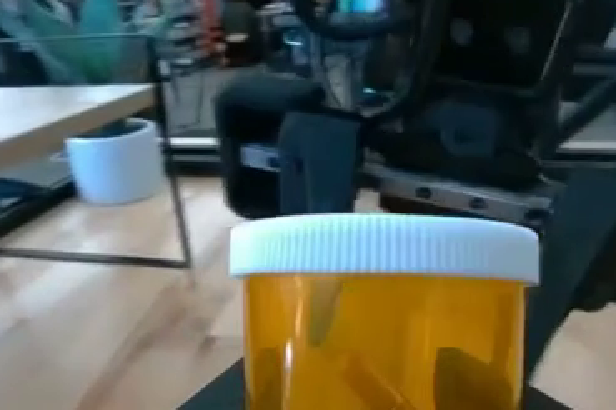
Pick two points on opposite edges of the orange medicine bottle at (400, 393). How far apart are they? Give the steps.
True size ~ 3.8 cm
Opposite edges: (247, 393), (521, 393)
Size in the image = 521 - 247 = 274 px
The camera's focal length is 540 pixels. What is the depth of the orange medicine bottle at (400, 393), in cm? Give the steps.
Distance from the camera = focal length * true size / size in the image = 540 * 3.8 / 274 = 7.5 cm
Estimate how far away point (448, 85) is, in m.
0.185
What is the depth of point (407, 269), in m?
0.069
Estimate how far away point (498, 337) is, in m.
0.073
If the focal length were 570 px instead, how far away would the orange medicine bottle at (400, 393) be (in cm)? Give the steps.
Distance from the camera = focal length * true size / size in the image = 570 * 3.8 / 274 = 7.9 cm
